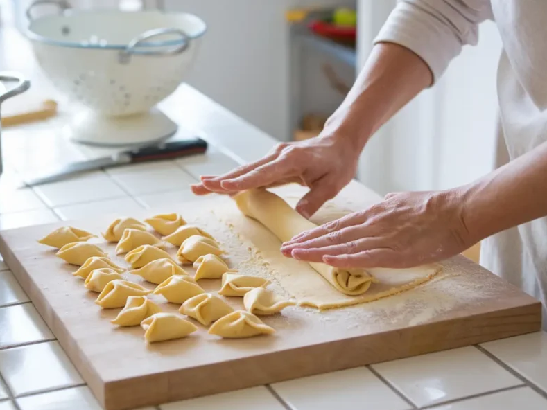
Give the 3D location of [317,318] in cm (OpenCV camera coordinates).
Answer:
(5, 13, 99)

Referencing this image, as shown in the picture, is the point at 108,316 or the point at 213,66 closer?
the point at 108,316

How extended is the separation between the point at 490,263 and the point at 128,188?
606 millimetres

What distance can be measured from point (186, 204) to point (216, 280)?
0.90 feet

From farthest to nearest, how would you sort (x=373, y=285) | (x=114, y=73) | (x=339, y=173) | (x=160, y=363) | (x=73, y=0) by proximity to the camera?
1. (x=73, y=0)
2. (x=114, y=73)
3. (x=339, y=173)
4. (x=373, y=285)
5. (x=160, y=363)

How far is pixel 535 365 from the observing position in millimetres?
944

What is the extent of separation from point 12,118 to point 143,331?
98 centimetres

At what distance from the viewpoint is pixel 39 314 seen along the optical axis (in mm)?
1054

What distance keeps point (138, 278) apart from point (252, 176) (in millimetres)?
273

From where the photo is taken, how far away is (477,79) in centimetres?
253

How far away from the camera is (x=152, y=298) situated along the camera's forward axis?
3.38ft

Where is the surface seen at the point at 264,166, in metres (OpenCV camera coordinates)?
(-0.01, -0.06, 1.30)

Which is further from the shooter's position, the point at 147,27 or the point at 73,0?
the point at 73,0

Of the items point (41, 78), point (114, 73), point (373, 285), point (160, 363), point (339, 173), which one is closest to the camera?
point (160, 363)

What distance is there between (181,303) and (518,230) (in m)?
0.54

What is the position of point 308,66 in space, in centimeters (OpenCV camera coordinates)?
(14, -56, 356)

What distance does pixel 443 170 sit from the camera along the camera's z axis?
281cm

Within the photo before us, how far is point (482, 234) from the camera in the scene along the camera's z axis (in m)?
1.01

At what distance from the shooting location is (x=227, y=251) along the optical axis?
119cm

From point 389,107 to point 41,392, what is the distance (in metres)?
0.74

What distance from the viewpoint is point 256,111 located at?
352cm

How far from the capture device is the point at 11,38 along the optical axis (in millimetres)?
2404

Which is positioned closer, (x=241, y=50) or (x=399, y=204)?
(x=399, y=204)
